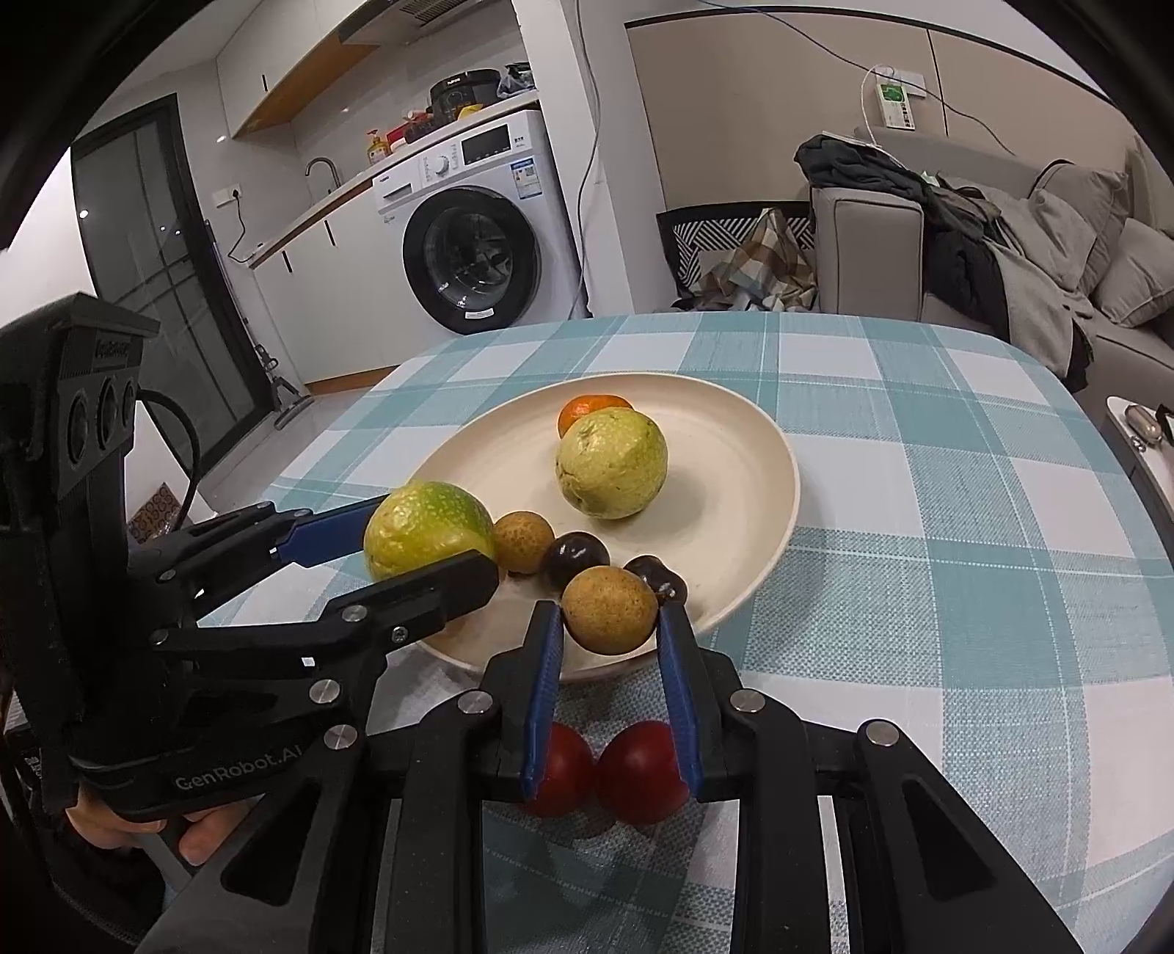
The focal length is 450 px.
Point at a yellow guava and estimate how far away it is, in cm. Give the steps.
Location: (610, 464)
Endpoints: (611, 407), (611, 519)
Apparent size = 519 - 407 = 112 px
Real size ~ 4.7 cm
Depth = focal length * real size / apparent size = 450 * 4.7 / 112 = 18.9 cm
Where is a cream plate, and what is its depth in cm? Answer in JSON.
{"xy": [742, 470], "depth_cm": 21.0}
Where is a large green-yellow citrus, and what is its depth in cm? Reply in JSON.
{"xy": [425, 525], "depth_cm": 13.9}
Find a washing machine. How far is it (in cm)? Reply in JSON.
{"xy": [469, 235], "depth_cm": 125.7}
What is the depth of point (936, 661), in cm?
12.4
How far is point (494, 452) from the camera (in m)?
0.27
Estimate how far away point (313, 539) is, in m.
0.14
